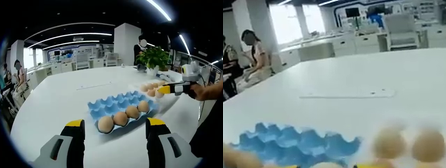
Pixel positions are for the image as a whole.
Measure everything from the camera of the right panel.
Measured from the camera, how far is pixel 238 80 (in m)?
2.268

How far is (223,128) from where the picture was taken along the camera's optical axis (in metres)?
0.415

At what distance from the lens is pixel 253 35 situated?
2088mm

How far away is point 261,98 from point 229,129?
221 mm

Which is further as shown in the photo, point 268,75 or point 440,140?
point 268,75

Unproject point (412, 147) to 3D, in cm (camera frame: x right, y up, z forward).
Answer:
(9.3, -7.4, 17.4)

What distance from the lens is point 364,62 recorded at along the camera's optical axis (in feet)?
2.605

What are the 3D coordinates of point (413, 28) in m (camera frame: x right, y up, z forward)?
(1.145, 0.801, 2.154)

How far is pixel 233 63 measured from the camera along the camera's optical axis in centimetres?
228.7

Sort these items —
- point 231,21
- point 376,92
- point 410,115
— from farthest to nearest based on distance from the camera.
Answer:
point 231,21 > point 376,92 > point 410,115

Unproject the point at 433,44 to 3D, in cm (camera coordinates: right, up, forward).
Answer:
(146.2, 58.3, 213.0)

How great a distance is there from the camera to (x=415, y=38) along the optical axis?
218.2cm

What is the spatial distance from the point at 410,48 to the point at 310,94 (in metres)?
2.174

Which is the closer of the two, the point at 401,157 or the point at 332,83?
the point at 401,157

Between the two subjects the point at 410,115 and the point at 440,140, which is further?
the point at 410,115

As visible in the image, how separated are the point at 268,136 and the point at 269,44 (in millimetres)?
4456

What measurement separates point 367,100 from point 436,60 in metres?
0.404

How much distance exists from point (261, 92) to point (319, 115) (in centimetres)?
40.8

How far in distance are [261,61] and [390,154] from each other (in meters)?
2.291

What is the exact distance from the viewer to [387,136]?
0.624ft

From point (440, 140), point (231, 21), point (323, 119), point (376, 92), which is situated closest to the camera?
point (440, 140)

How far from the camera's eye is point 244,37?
205.6 centimetres

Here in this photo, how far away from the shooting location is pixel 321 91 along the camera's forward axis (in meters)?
0.543
